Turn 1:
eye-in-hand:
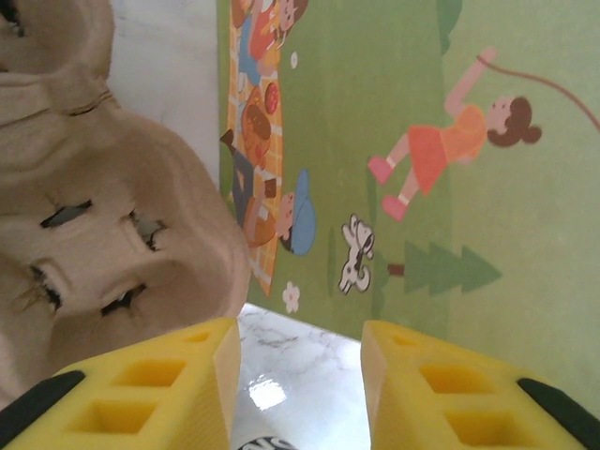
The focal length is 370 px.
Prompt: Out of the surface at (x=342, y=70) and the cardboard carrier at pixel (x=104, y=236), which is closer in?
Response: the surface at (x=342, y=70)

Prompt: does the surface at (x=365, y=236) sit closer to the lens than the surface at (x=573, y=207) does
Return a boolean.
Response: false

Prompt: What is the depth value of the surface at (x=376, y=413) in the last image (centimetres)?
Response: 8.1cm

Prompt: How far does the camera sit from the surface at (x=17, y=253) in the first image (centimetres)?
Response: 15.2cm

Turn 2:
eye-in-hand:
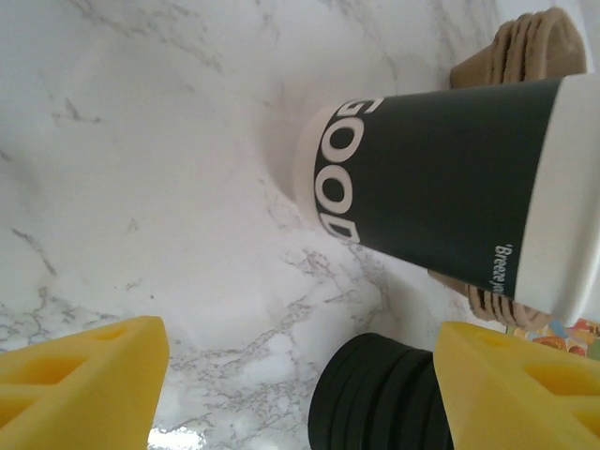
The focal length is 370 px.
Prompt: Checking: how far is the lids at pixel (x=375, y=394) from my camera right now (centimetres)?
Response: 19.4cm

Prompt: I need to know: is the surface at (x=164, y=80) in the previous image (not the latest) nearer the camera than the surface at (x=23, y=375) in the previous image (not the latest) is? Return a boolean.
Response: false

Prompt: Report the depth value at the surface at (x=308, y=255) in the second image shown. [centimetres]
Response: 20.6cm

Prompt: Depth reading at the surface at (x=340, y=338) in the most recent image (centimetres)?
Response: 22.9cm

